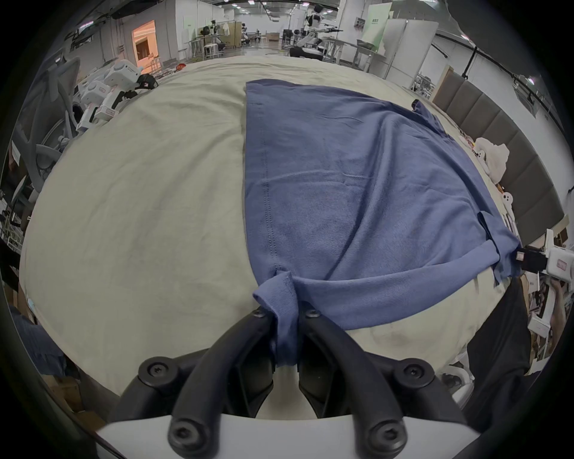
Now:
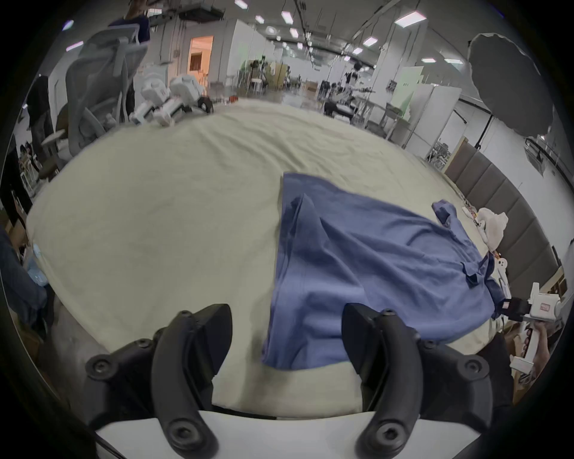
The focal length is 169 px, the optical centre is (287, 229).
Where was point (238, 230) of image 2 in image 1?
[169, 204]
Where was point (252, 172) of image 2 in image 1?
[190, 128]
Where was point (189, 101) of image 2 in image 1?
[129, 86]
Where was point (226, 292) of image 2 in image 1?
[163, 292]
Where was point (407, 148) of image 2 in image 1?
[387, 80]
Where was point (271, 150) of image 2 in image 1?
[216, 98]
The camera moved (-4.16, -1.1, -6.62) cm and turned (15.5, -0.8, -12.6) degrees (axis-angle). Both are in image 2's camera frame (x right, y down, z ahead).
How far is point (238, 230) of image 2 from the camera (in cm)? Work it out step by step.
Match in image 1: (169, 204)
Lens distortion: too large to triangulate
Depth ≈ 20.1 cm
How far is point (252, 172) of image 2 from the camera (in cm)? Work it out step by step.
Match in image 1: (190, 128)
Lens distortion: too large to triangulate
Depth ≈ 28.4 cm
